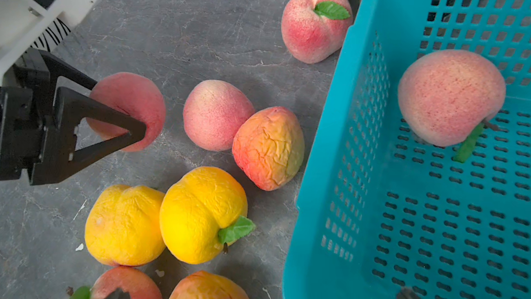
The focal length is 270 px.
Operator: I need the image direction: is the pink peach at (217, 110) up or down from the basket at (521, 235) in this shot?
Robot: up
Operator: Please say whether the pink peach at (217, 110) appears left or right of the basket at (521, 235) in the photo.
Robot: left
